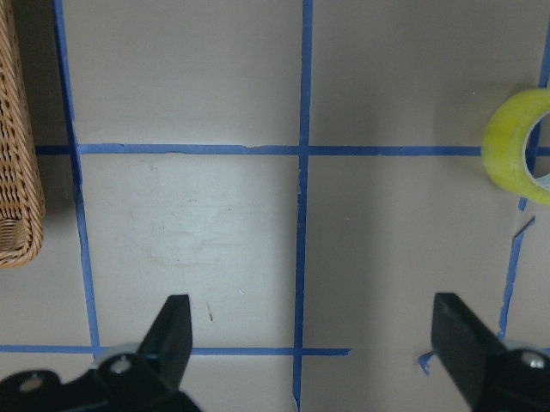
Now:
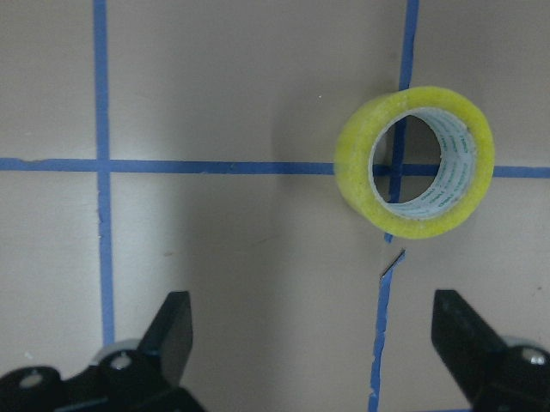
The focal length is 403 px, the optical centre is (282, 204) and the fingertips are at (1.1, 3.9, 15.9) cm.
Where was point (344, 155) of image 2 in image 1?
[497, 141]
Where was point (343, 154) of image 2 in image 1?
[495, 139]
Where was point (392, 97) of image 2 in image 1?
[544, 95]
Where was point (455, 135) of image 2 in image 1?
out of view
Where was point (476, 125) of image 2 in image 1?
out of view
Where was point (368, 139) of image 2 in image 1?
[524, 128]
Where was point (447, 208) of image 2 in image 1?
out of view
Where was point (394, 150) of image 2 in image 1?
[531, 136]
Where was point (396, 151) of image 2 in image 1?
[533, 137]
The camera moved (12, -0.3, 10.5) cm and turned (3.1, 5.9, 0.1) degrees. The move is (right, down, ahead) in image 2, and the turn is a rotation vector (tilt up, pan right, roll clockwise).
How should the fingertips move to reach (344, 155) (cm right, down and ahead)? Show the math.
Same point in image 1: (497, 141)
Lens distortion: small
Corrected for the turn = (497, 141) rotated by (-3.1, -5.9, -0.1) degrees = (445, 165)
Disparity in x = 445 - 344 = 101 px
Pixels from centre = 445 - 282 = 163 px
Depth = (focal length * move right - pixels from centre * move ahead) / disparity = (403 * 12 - 163 * 10.5) / 101 = (4836 - 1711.5) / 101 = 3124.5 / 101 = 30.9 cm
Right of the camera = (x - centre x) * depth / focal length = (344 - 282) * 30.9 / 403 = 4.8 cm
Down from the camera = (y - centre y) * depth / focal length = (155 - 204) * 30.9 / 403 = -3.8 cm
From the fingertips = (right, down, depth) - fingertips = (4.8, -3.8, 30.9) - (1.1, 3.9, 15.9) = (3.7, -7.7, 15.0) cm
Would the fingertips close on that exact spot? no
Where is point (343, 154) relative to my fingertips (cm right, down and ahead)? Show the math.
Same point in image 1: (495, 139)
Lens distortion: small
Corrected for the turn = (495, 139) rotated by (-3.1, -5.9, -0.1) degrees = (443, 163)
Disparity in x = 443 - 343 = 100 px
Pixels from centre = 443 - 282 = 161 px
Depth = (focal length * move right - pixels from centre * move ahead) / disparity = (403 * 12 - 161 * 10.5) / 100 = (4836 - 1690.5) / 100 = 3145.5 / 100 = 31.5 cm
Right of the camera = (x - centre x) * depth / focal length = (343 - 282) * 31.5 / 403 = 4.8 cm
Down from the camera = (y - centre y) * depth / focal length = (154 - 204) * 31.5 / 403 = -3.9 cm
From the fingertips = (right, down, depth) - fingertips = (4.8, -3.9, 31.5) - (1.1, 3.9, 15.9) = (3.7, -7.8, 15.6) cm
Would the fingertips close on that exact spot? no
